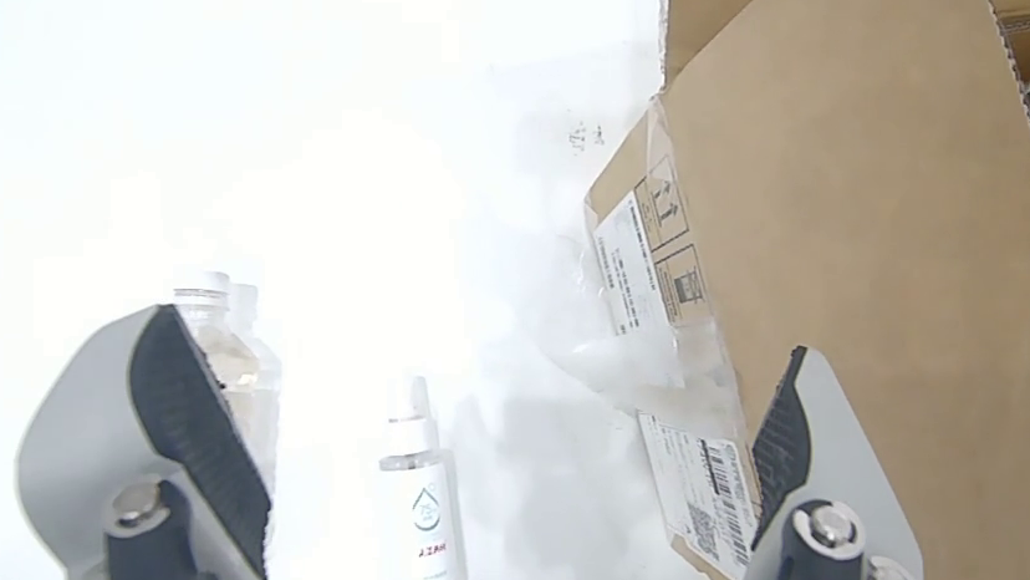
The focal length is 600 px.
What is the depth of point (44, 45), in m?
0.376
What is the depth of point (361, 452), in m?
0.375
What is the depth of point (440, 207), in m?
0.388
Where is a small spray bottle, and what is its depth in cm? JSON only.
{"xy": [413, 484], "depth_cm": 33.7}
